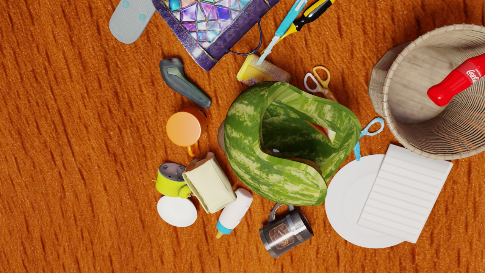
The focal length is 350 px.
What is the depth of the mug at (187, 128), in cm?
79.8
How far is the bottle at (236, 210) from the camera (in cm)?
86.1
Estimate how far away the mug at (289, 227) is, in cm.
84.4
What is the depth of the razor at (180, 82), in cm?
79.8
